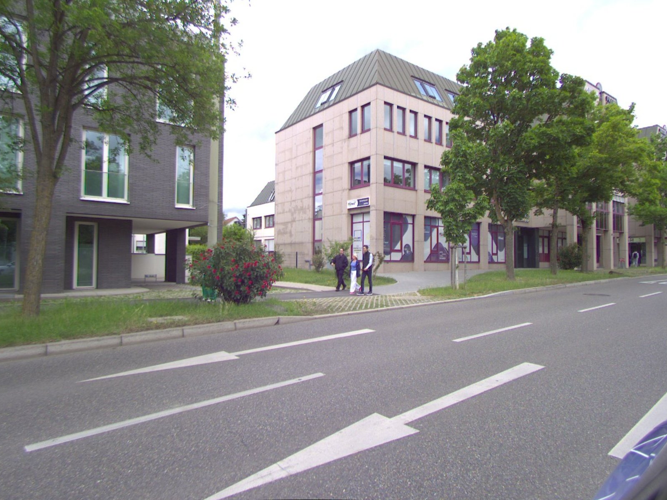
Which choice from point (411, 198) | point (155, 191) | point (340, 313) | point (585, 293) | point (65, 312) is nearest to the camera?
point (65, 312)

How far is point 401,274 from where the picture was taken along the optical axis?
75.7 feet

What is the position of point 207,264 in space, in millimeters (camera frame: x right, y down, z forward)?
(-2871, 315, 9288)

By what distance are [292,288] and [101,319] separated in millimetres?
11422

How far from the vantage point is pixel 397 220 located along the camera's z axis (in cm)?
2639

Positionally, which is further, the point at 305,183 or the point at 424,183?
the point at 305,183

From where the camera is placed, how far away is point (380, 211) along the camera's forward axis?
24915 mm

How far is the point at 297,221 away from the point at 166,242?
35.4ft

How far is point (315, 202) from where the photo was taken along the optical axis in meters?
30.1

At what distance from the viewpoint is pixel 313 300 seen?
1225 centimetres

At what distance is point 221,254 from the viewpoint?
9088mm

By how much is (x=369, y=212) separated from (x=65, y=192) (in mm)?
16434

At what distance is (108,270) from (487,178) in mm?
17955

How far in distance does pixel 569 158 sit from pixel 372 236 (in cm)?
1059

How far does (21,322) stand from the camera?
613 cm

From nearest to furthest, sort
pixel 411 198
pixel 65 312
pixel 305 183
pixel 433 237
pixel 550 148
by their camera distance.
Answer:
1. pixel 65 312
2. pixel 550 148
3. pixel 411 198
4. pixel 433 237
5. pixel 305 183

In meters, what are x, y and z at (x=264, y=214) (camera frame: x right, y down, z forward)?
(-9.87, -4.84, 58.74)

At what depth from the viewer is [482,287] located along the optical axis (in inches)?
618

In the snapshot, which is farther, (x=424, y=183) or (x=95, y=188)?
(x=424, y=183)

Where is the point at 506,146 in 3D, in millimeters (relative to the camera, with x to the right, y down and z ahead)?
(8080, -4679, 19828)

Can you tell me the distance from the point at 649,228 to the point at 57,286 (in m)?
53.9

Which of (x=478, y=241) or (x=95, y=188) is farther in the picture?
(x=478, y=241)

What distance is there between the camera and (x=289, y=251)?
3243cm
